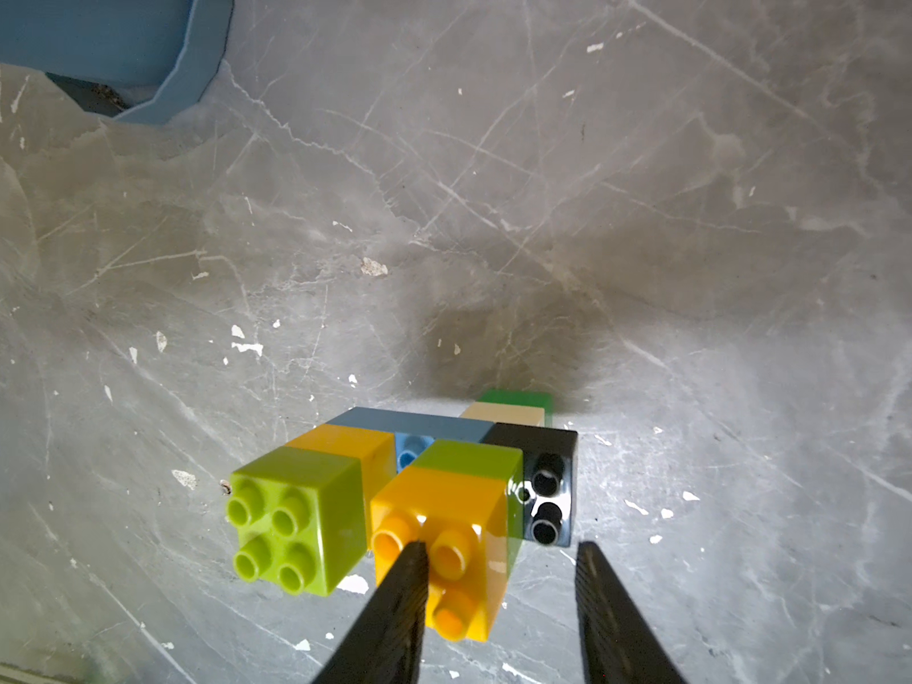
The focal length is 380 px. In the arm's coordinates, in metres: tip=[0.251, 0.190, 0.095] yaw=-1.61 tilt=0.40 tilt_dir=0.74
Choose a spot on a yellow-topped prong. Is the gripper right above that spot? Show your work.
Yellow-topped prong: at (439, 520)
Where the gripper would land: (499, 561)
Error right in the picture ≈ -0.013 m
Error up in the picture ≈ 0.012 m
Picture right, in the arm's axes = (cos(yaw), sin(yaw)) = (cos(-1.61), sin(-1.61)) = (-0.039, -0.999)
Picture up, in the arm's axes = (-sin(yaw), cos(yaw)) = (0.999, -0.039)
Move = error right · picture right + error up · picture up = -0.013 · (-0.039, -0.999) + 0.012 · (0.999, -0.039) = (0.012, 0.013) m
New position = tip + move = (0.251, 0.190) + (0.012, 0.013) = (0.263, 0.203) m
Distance to move = √(0.012² + 0.013²) = 0.018 m
Lined up (within 0.02 m)? 0.018 < 0.02, so yes
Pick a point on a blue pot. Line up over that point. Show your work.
Blue pot: at (83, 47)
Where the gripper would land: (499, 561)
Error right in the picture ≈ -0.200 m
Error up in the picture ≈ 0.151 m
Picture right, in the arm's axes = (cos(yaw), sin(yaw)) = (cos(-1.61), sin(-1.61)) = (-0.039, -0.999)
Picture up, in the arm's axes = (-sin(yaw), cos(yaw)) = (0.999, -0.039)
Move = error right · picture right + error up · picture up = -0.200 · (-0.039, -0.999) + 0.151 · (0.999, -0.039) = (0.159, 0.194) m
New position = tip + move = (0.251, 0.190) + (0.159, 0.194) = (0.410, 0.384) m
Distance to move = √(0.159² + 0.194²) = 0.251 m
Already lined up (within 0.02 m)? 0.251 ≥ 0.02, so no
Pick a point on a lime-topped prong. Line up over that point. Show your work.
Lime-topped prong: at (297, 520)
Where the gripper would land: (499, 561)
Error right in the picture ≈ -0.054 m
Error up in the picture ≈ 0.005 m
Picture right, in the arm's axes = (cos(yaw), sin(yaw)) = (cos(-1.61), sin(-1.61)) = (-0.039, -0.999)
Picture up, in the arm's axes = (-sin(yaw), cos(yaw)) = (0.999, -0.039)
Move = error right · picture right + error up · picture up = -0.054 · (-0.039, -0.999) + 0.005 · (0.999, -0.039) = (0.007, 0.054) m
New position = tip + move = (0.251, 0.190) + (0.007, 0.054) = (0.258, 0.244) m
Distance to move = √(0.007² + 0.054²) = 0.054 m
Already lined up (within 0.02 m)? 0.054 ≥ 0.02, so no
